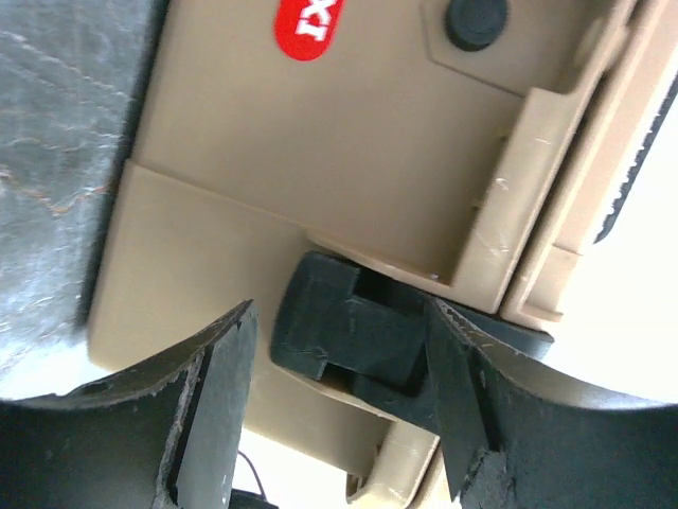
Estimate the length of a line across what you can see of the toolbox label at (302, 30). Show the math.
Physical size ≈ 2.4 cm
Opposite edges: (274, 30), (334, 30)
Size in the image = 334 - 274 = 60 px
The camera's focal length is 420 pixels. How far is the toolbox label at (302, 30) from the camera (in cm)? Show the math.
Distance from the camera = focal length · physical size / size in the image = 420 · 2.4 / 60 = 16.8 cm
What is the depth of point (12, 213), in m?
0.141
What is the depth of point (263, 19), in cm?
16.8
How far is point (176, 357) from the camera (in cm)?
9.1
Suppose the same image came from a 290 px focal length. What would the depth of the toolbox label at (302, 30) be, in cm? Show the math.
Distance from the camera = focal length · physical size / size in the image = 290 · 2.4 / 60 = 11.6 cm
